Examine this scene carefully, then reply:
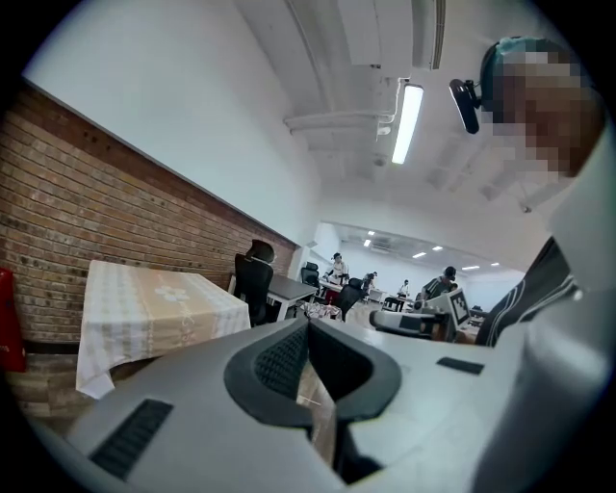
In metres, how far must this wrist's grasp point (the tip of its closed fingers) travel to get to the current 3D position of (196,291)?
0.93

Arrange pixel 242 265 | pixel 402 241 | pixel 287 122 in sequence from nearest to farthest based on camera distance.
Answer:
pixel 242 265 < pixel 287 122 < pixel 402 241

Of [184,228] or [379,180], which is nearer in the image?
[184,228]

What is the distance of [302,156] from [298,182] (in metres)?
0.46

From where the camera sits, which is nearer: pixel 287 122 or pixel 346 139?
pixel 287 122

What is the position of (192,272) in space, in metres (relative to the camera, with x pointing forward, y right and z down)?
(1.129, -1.060, 0.244)

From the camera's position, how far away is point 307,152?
2357 millimetres

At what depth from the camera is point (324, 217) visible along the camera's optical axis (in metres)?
3.19

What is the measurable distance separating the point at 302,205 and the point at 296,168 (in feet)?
2.31

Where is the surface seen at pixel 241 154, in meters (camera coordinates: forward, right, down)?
(1.180, -0.625, -0.882)

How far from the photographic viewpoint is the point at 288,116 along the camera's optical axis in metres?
1.58

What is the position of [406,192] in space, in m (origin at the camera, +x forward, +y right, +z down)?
(2.700, 2.187, -1.198)

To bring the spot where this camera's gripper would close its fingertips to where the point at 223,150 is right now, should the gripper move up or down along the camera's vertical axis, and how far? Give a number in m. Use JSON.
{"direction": "up", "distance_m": 0.875}

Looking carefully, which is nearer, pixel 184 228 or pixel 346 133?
pixel 184 228

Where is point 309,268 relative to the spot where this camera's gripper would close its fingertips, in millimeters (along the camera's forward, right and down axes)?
(3204, 56, 443)

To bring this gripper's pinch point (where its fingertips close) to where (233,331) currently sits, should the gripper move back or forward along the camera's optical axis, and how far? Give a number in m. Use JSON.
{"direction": "forward", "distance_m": 0.632}

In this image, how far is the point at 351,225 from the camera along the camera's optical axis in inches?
117.66

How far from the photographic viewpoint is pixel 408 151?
6.222 ft

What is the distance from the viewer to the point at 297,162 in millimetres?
2154

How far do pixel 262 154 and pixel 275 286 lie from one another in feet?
4.99

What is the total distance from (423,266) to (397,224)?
3.60m

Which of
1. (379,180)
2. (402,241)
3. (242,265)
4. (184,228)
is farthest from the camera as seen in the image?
(402,241)

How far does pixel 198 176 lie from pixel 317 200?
2.71 m

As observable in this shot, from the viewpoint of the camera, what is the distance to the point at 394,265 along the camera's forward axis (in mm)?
5092

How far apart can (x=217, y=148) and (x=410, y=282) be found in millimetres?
6476

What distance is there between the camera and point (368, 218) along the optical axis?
2884 millimetres

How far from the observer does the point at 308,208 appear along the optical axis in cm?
296.6
